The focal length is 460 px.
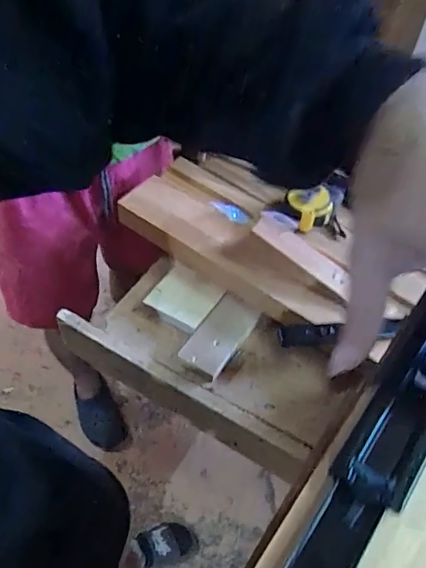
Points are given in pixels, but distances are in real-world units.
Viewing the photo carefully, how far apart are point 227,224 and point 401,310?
371mm

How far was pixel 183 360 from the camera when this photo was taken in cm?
55.2

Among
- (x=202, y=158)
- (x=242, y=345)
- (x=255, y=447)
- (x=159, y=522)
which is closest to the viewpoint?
(x=255, y=447)

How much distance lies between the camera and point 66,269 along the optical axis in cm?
83.9

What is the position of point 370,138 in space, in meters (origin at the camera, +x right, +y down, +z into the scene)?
(0.077, -0.068, 0.260)

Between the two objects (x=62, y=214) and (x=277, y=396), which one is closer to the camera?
(x=277, y=396)

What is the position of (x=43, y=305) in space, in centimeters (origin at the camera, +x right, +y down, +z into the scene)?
(-32.1, 4.4, 86.0)

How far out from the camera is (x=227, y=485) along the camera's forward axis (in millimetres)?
1194

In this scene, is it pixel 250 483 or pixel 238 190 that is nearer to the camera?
pixel 238 190

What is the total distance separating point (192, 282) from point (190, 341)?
95 millimetres

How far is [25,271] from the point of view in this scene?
0.833 m

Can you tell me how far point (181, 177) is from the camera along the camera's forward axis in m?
0.724

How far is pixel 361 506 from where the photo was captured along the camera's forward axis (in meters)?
0.190

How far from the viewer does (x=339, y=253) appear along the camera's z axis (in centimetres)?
60.7

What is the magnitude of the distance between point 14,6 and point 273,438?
0.418 meters

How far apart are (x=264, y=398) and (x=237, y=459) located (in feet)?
2.477

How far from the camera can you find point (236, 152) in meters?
0.358

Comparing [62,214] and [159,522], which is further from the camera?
[159,522]

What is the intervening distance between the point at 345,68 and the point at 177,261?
40.8 centimetres

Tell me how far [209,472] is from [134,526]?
0.859 feet

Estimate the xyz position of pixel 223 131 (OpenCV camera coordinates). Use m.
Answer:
(0.005, -0.097, 0.345)

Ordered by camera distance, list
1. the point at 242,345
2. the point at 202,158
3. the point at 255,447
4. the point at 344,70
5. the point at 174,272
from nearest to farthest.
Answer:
the point at 344,70, the point at 255,447, the point at 242,345, the point at 174,272, the point at 202,158

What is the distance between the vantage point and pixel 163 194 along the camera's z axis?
26.53 inches
